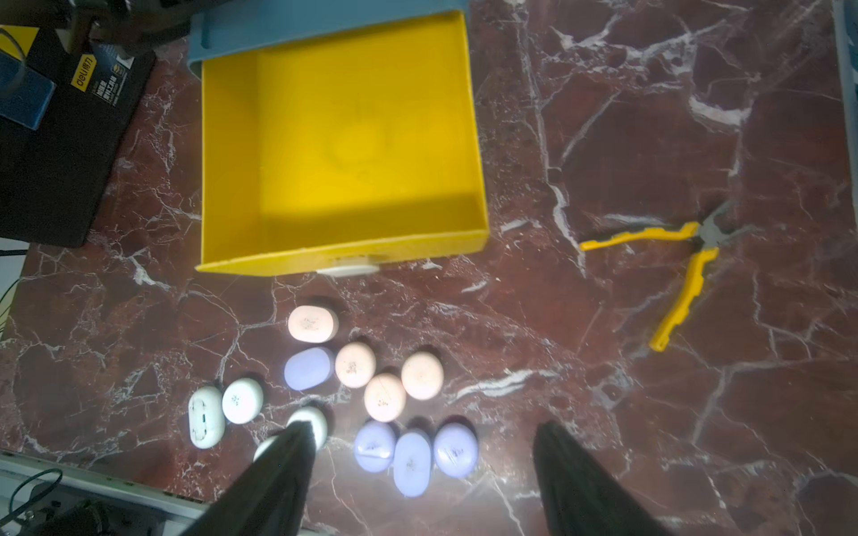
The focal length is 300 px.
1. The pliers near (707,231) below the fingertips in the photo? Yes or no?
no
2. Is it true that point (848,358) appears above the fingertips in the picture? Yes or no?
yes
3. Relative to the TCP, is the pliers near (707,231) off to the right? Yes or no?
yes
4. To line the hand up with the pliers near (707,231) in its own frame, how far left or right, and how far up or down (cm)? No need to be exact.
right 31 cm and down 3 cm
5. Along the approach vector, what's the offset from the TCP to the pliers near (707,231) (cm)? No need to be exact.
around 25 cm
